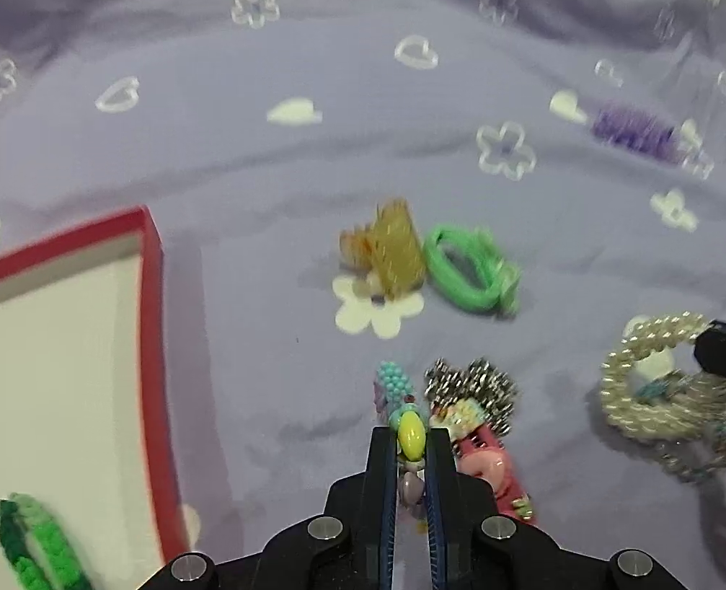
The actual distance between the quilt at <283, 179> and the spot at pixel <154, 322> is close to 11.1 cm.
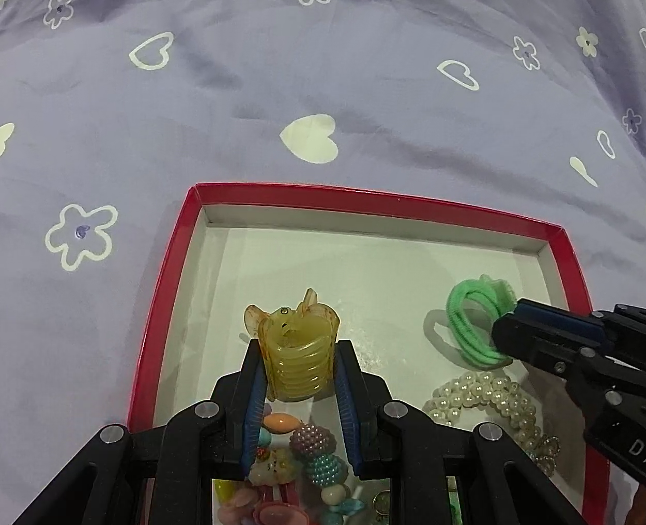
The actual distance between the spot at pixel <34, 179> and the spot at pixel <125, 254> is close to 9.6 cm.
